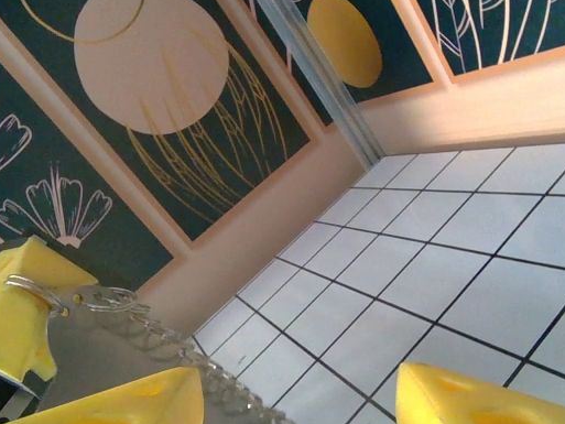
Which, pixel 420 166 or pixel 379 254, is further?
pixel 420 166

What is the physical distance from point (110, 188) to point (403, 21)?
531 millimetres

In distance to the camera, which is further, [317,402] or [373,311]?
[373,311]

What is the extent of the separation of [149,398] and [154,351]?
10.2 centimetres

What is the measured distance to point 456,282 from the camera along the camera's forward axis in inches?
17.94

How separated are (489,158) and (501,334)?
32.7 centimetres

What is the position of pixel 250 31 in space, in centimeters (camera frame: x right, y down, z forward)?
(-5.9, -33.2, 81.2)

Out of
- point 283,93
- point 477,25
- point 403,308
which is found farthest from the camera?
point 283,93

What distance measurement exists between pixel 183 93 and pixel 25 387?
0.670m

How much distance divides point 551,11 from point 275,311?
0.502m

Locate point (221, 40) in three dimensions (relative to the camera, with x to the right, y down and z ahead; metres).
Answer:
(-0.109, -0.308, 0.793)

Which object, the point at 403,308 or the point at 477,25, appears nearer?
the point at 403,308

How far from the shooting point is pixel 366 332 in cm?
47.9

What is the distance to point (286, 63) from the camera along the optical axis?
845 millimetres

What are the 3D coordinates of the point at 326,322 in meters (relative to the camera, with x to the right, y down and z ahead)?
(0.055, 0.138, 0.539)

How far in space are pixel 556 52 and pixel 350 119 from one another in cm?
42.1

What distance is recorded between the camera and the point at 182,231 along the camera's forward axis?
0.779 meters

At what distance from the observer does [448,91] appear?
2.174ft

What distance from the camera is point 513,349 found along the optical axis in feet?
1.145

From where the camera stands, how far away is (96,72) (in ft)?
2.344

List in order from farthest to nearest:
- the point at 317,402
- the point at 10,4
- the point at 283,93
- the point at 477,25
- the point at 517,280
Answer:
1. the point at 283,93
2. the point at 10,4
3. the point at 477,25
4. the point at 317,402
5. the point at 517,280

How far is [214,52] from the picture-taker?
78.9cm

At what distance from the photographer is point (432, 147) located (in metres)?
0.775
